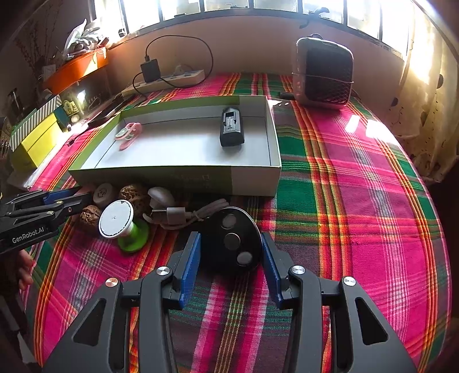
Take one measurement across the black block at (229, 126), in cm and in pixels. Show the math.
Actual span ≈ 2.4 cm
Edge pixels: (220, 128), (241, 124)
Span in pixels = sqrt((241 - 220)^2 + (128 - 124)^2) = 21 px
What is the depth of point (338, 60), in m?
0.182
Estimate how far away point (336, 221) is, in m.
0.128
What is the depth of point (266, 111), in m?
0.210
